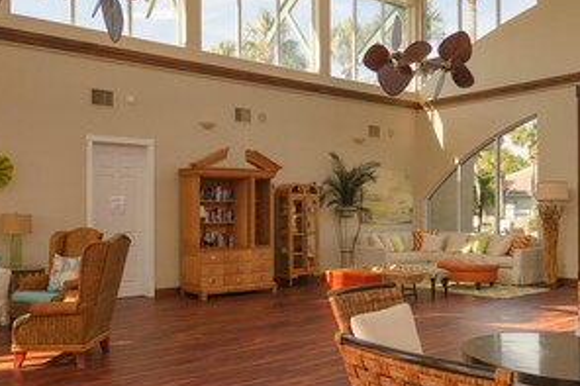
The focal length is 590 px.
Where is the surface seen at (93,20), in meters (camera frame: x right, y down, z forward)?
(-2.67, -2.32, 7.94)

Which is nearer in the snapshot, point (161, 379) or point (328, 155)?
point (161, 379)

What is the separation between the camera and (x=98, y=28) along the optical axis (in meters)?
8.02

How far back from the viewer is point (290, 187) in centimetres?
972

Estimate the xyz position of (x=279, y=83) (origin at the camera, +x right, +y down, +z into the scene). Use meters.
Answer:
(-0.20, -1.84, 10.03)

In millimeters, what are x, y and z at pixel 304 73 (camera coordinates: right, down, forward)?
(242, -2098, 10492)

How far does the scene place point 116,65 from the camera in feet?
26.8

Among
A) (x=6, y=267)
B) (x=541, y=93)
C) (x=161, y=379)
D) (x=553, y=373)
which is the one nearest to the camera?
(x=553, y=373)

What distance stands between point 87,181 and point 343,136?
5048 millimetres

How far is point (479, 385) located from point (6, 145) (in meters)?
6.92

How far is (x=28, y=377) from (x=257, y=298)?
425 centimetres

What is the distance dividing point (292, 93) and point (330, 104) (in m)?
0.92

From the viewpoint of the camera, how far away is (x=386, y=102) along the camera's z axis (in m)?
11.9

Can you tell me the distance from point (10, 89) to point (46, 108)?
48 centimetres

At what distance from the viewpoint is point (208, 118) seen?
9.12m

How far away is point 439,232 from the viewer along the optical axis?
1151cm

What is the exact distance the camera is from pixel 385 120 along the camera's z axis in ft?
38.9

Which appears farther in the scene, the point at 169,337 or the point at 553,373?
the point at 169,337

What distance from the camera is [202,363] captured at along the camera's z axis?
4842 mm

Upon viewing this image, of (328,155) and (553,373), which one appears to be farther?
(328,155)

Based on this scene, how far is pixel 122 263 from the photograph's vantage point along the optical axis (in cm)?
514

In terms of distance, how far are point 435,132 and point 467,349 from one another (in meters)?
9.85

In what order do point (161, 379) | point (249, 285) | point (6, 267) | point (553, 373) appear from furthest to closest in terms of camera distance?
point (249, 285) > point (6, 267) > point (161, 379) > point (553, 373)
